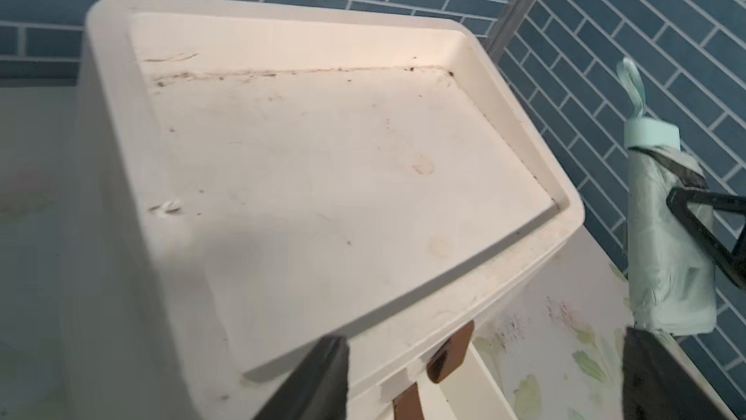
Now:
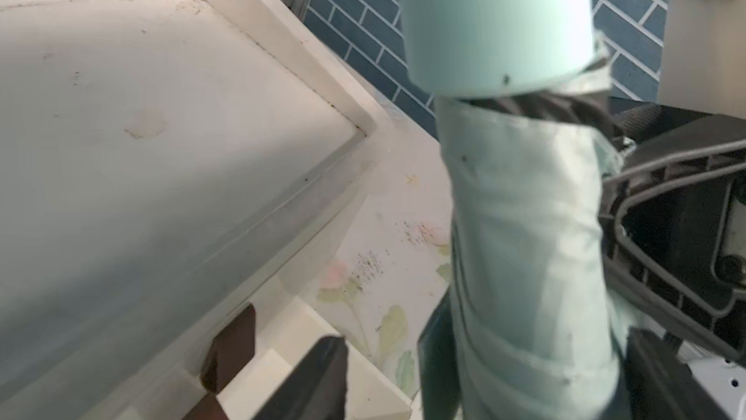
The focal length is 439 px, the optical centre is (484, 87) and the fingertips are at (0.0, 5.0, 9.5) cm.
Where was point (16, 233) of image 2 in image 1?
[363, 221]
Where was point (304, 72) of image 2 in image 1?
[517, 146]
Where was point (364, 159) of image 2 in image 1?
[562, 228]
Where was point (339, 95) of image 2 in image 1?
[543, 170]
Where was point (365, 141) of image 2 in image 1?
[561, 213]
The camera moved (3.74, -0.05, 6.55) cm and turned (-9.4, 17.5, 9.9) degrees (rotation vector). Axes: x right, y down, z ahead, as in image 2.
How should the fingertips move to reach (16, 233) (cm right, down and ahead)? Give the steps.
Match in image 1: (363, 221)
Lens distortion: small
Corrected for the turn = (363, 221) rotated by (9.4, -17.5, -9.9) degrees = (232, 190)
Shift in x = 232 - 16 = 216 px
Pixels from centre = 232 - 484 = -252 px
Depth = (focal length * move right - pixels from centre * move ahead) / shift = (439 * 3.74 - (-252) * 6.55) / 216 = (1641.86 - (-1650.6)) / 216 = 3292.46 / 216 = 15.2 cm
Right of the camera ≈ -16.2 cm
Down from the camera ≈ 4.6 cm
Offset = (right, down, depth) - fingertips = (-16.2, 4.6, 15.2) - (0.0, 5.0, 9.5) = (-16.2, -0.4, 5.7) cm
Between the fingers? no
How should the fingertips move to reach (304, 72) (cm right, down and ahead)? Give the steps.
Match in image 1: (517, 146)
Lens distortion: small
Corrected for the turn = (517, 146) rotated by (9.4, -17.5, -9.9) degrees = (385, 79)
Shift in x = 385 - 304 = 81 px
Pixels from centre = 385 - 484 = -99 px
Depth = (focal length * move right - pixels from centre * move ahead) / shift = (439 * 3.74 - (-99) * 6.55) / 81 = (1641.86 - (-648.45)) / 81 = 2290.31 / 81 = 28.3 cm
Right of the camera = (x - centre x) * depth / focal length = (304 - 484) * 28.3 / 439 = -11.6 cm
Down from the camera = (y - centre y) * depth / focal length = (72 - 87) * 28.3 / 439 = -1.0 cm
Offset = (right, down, depth) - fingertips = (-11.6, -1.0, 28.3) - (0.0, 5.0, 9.5) = (-11.6, -6.0, 18.8) cm
Between the fingers? no
